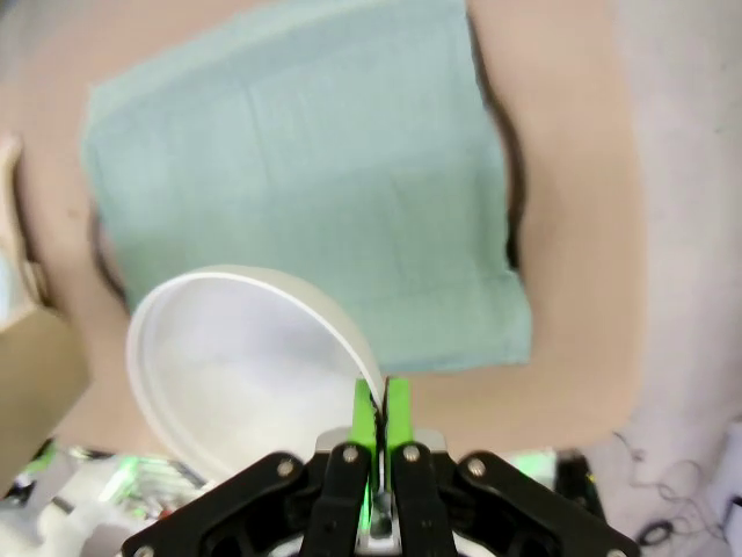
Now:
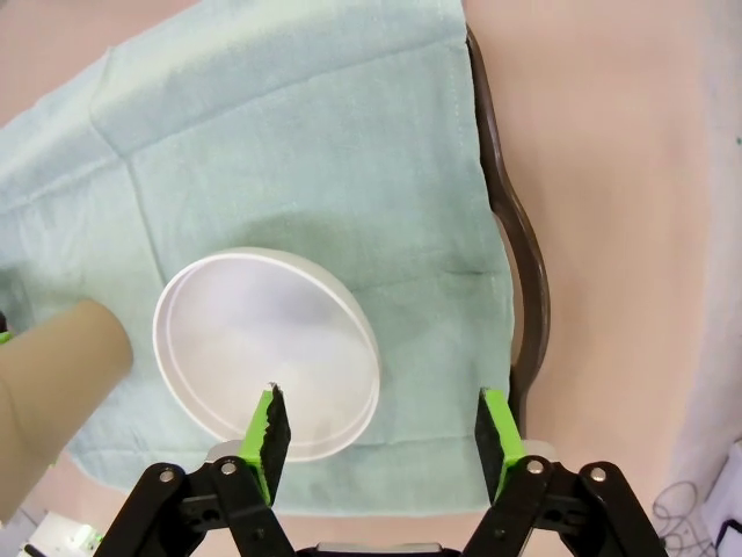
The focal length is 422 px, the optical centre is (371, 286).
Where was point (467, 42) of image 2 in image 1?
[470, 19]
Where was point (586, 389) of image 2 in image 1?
[564, 249]
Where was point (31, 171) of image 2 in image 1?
[159, 98]
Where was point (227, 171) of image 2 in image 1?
[322, 96]
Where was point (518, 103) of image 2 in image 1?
[501, 57]
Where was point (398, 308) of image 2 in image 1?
[431, 183]
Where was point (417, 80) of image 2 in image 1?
[442, 41]
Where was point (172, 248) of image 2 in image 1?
[275, 150]
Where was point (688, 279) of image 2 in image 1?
[627, 168]
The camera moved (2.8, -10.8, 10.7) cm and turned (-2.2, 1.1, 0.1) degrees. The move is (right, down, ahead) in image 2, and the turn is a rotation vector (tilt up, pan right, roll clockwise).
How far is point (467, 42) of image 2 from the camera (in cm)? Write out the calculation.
Match in image 1: (470, 19)
Lens distortion: too large to triangulate
Depth ≈ 15.1 cm
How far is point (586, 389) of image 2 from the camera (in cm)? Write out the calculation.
Match in image 1: (564, 249)
Lens distortion: too large to triangulate
Depth ≈ 23.1 cm
